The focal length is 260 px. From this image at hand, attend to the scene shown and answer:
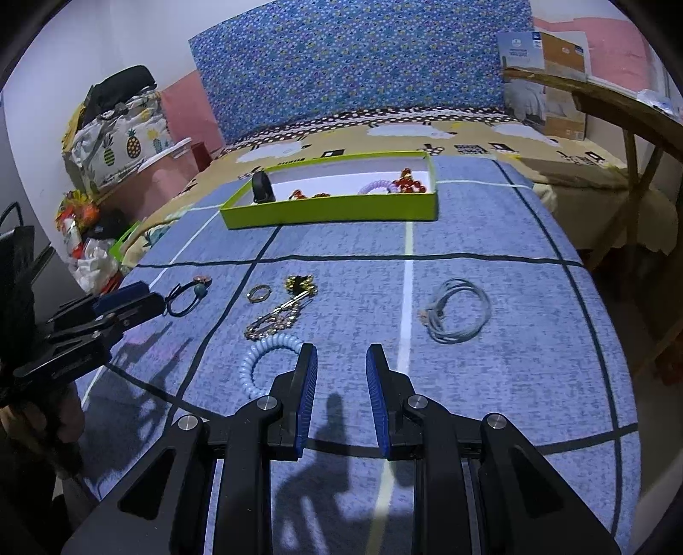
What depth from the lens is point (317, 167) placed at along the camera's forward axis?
1.324 ft

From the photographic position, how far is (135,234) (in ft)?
2.343

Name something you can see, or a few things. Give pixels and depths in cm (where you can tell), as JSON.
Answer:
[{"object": "lime-green tray", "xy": [333, 211], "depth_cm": 28.8}, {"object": "pale blue coil tie", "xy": [267, 359]}, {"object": "grey cord bracelet", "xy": [456, 316]}, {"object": "small ring", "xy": [258, 293]}, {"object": "teal bead", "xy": [200, 290], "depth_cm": 24.5}, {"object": "gold clip", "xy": [277, 320], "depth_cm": 20.5}]

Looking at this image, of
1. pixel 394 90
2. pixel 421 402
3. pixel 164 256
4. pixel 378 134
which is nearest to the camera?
pixel 421 402

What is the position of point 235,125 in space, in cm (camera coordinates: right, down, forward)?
(-62.9, -97.5, 128.1)

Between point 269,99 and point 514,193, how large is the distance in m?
1.430

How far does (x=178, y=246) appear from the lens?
1.147 ft

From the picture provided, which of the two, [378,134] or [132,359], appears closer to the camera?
[132,359]

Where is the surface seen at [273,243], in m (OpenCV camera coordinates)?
(-0.075, -0.049, 0.290)

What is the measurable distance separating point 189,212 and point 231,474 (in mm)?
517

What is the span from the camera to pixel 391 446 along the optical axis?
63mm

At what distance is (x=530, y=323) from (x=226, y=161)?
4.048 ft

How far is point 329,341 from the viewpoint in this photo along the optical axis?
18.3 cm

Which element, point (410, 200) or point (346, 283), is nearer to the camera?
point (346, 283)

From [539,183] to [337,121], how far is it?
1.032 metres

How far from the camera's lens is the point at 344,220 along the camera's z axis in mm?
295

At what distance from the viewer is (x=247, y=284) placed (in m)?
0.246

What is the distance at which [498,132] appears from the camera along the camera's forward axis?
764mm
